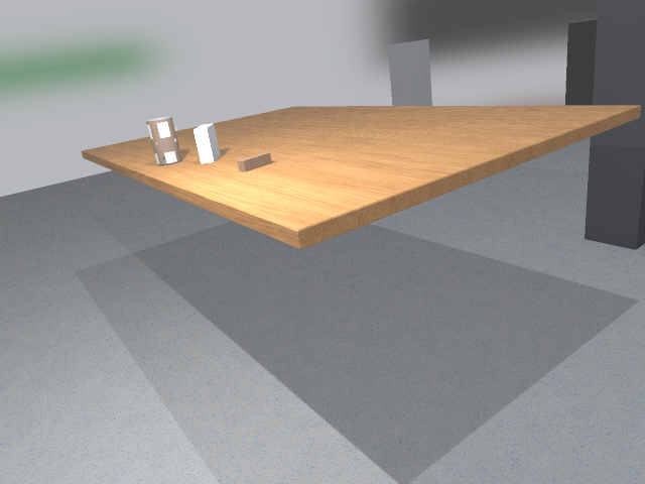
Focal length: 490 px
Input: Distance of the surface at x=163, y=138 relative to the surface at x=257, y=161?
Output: 13.0 inches.
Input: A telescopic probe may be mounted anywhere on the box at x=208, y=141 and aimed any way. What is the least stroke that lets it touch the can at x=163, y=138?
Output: 2.9 inches.
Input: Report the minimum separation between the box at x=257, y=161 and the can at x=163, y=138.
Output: 11.7 inches.
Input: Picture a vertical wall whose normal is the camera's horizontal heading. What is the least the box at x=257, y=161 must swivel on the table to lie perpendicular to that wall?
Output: 46 degrees.
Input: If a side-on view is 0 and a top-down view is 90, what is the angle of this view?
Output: 21 degrees.
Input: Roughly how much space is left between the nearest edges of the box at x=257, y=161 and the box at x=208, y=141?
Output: 6.7 inches.
